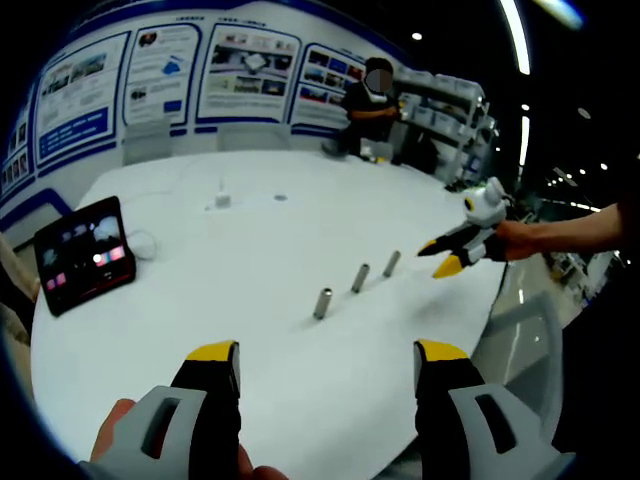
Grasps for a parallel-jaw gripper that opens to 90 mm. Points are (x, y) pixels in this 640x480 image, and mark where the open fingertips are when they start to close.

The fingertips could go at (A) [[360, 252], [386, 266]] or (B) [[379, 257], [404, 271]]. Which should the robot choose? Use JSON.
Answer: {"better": "B", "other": "finger_hits_object"}

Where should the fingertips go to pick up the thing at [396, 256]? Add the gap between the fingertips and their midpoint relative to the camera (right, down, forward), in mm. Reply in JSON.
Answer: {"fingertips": [[381, 261], [402, 267]], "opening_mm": 44, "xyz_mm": [135, 39, 400]}

